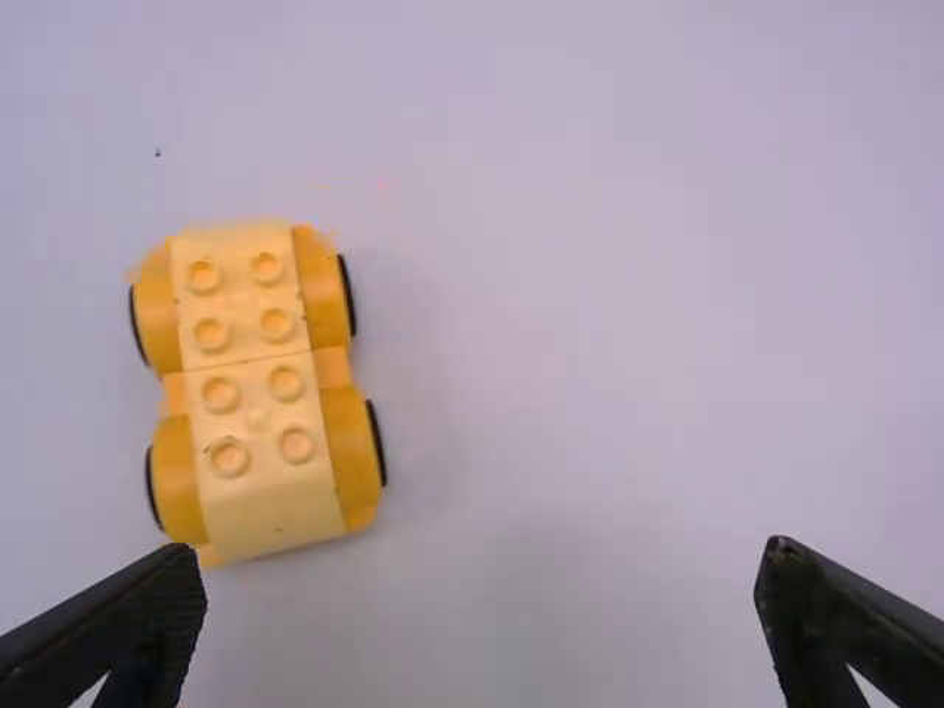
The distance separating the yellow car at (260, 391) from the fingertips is 7.8 cm.
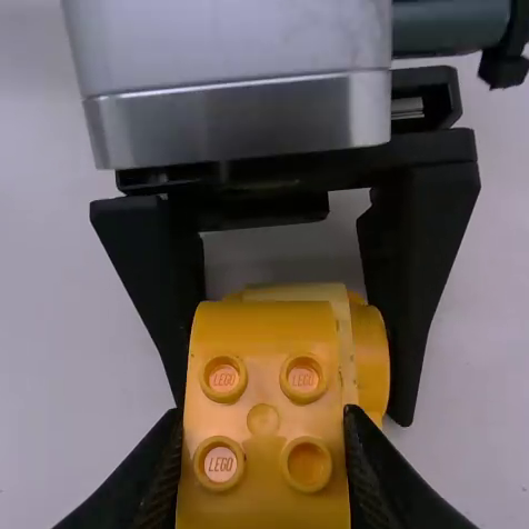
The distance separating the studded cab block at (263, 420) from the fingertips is 1.1 cm.
